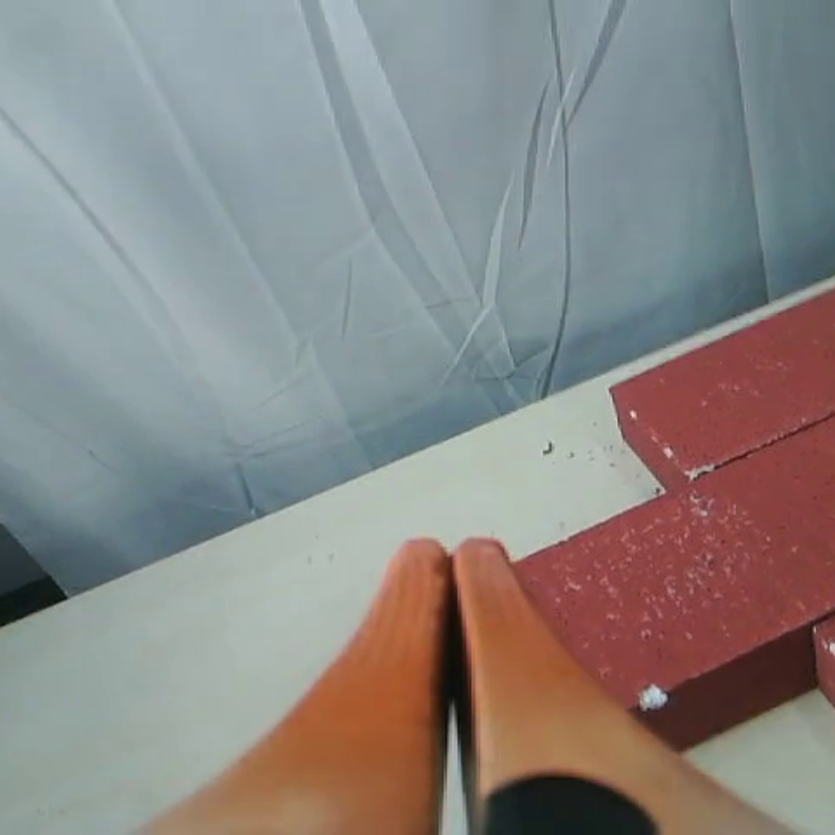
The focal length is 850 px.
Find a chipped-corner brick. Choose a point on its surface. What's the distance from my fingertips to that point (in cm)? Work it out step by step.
Where the fingertips would meet: pixel (452, 607), depth ~ 12.0 cm
Chipped-corner brick: pixel (705, 592), depth ~ 45.6 cm
Forward = object depth - fingertip depth = 45.6 - 12.0 = 33.6 cm
Right of the fingertips ~ 13.8 cm
Down from the fingertips ~ 8.1 cm
Distance = sqrt(forward**2 + right**2 + down**2) = sqrt(33.6**2 + 13.8**2 + 8.1**2) = 37.2 cm
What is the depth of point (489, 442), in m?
0.705
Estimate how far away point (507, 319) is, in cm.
76.2
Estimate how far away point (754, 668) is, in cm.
42.8
